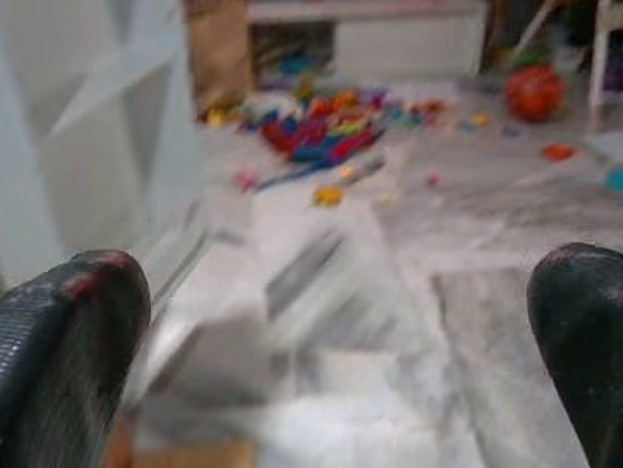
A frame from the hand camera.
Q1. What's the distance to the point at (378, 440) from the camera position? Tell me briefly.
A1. 104 cm from the camera.

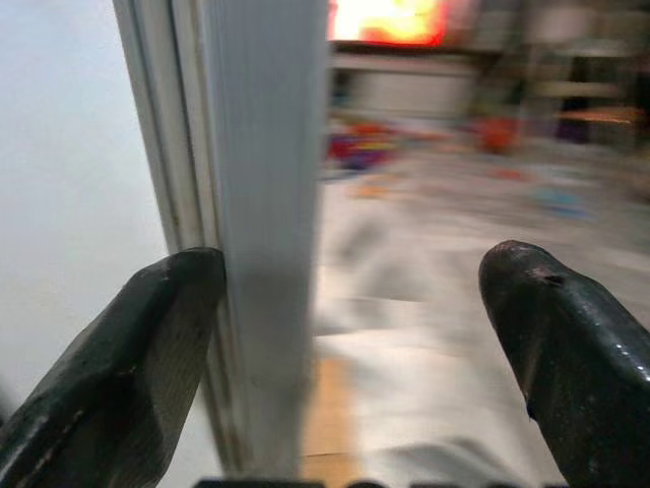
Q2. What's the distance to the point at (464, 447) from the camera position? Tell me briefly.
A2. 87 cm from the camera.

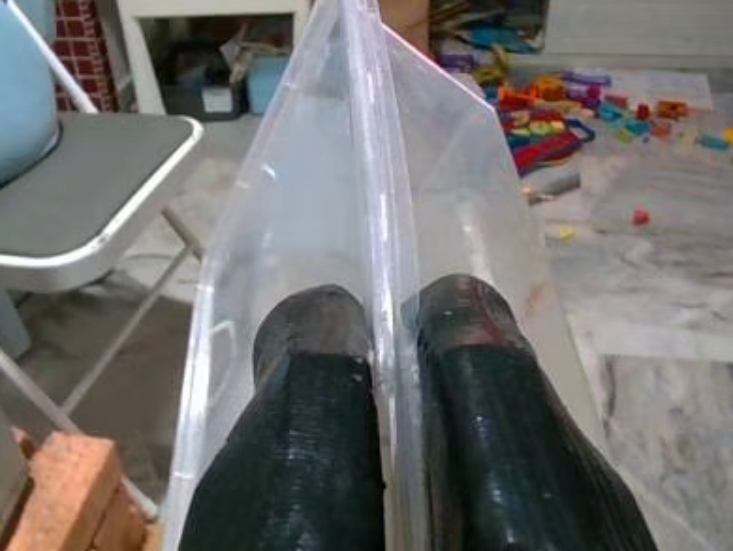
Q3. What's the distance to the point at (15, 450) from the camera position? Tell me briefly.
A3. 77 cm from the camera.

